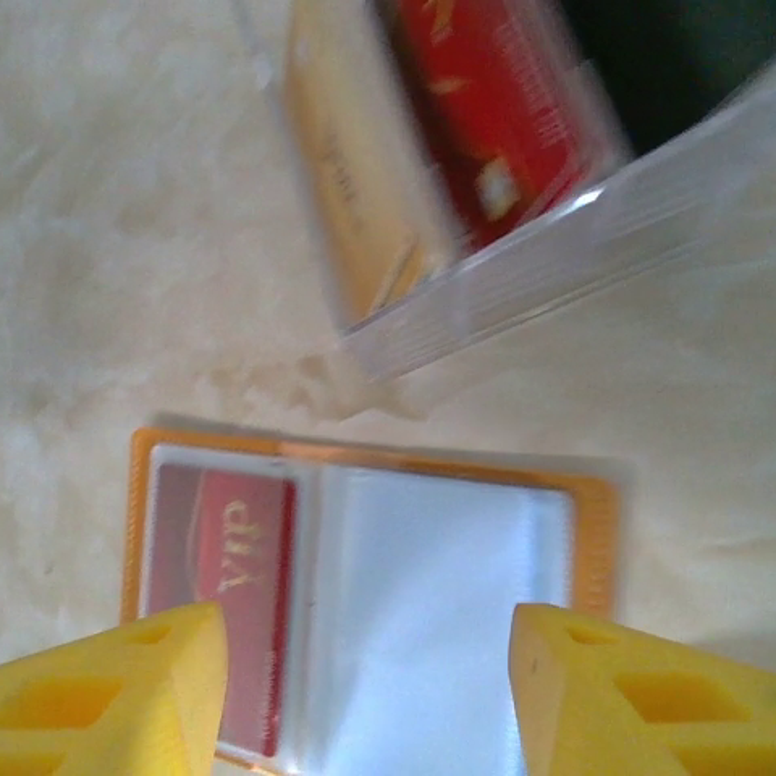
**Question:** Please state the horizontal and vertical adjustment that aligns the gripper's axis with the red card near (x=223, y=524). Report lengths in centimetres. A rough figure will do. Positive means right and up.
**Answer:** [-5, -5]

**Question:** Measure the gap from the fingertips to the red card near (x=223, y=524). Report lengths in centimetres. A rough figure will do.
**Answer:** 12

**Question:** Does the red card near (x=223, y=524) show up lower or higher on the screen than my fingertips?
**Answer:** higher

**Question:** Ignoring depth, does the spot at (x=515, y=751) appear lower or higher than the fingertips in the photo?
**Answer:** lower

